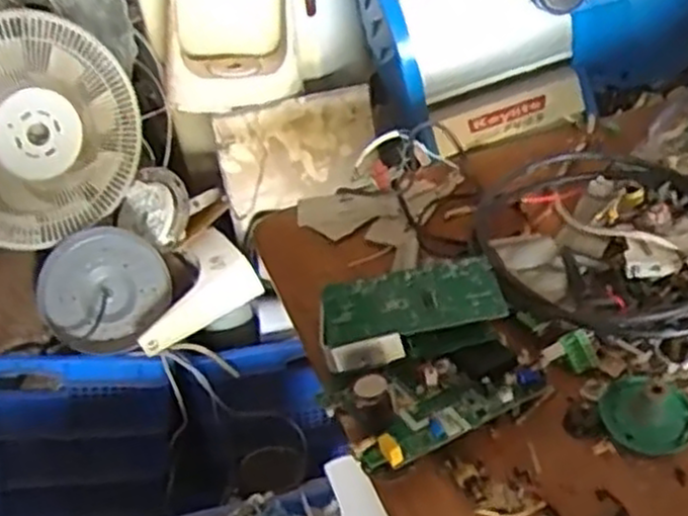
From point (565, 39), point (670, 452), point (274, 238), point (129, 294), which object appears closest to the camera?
point (670, 452)

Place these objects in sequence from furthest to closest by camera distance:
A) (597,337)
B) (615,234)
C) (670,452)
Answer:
1. (615,234)
2. (597,337)
3. (670,452)

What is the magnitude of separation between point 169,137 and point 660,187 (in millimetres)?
931

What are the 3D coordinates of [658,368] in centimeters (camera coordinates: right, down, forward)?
(25.1, 8.9, 65.0)

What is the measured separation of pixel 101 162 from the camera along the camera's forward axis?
1257mm

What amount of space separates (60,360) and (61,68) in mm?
438

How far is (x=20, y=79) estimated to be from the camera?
3.716 ft

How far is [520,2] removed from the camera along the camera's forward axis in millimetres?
1132

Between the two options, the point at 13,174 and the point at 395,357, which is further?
the point at 13,174

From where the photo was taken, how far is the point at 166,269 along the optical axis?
1.258 m

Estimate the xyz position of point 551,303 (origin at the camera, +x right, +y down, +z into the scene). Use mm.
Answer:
(177, 39, 691)

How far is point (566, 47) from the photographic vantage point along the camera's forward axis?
3.799 feet

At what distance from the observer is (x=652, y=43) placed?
1.155 metres

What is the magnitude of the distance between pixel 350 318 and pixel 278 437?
0.757 meters

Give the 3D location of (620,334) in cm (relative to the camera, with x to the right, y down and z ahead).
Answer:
(22.5, 6.2, 66.2)

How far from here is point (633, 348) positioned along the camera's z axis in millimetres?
659

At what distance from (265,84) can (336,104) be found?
11.7 cm

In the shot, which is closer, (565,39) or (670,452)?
(670,452)

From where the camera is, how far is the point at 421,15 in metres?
1.134

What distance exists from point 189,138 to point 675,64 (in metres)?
0.824

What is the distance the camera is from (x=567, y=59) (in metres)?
1.171

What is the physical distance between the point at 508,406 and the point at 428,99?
27.14 inches

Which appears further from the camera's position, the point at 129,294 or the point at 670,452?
the point at 129,294
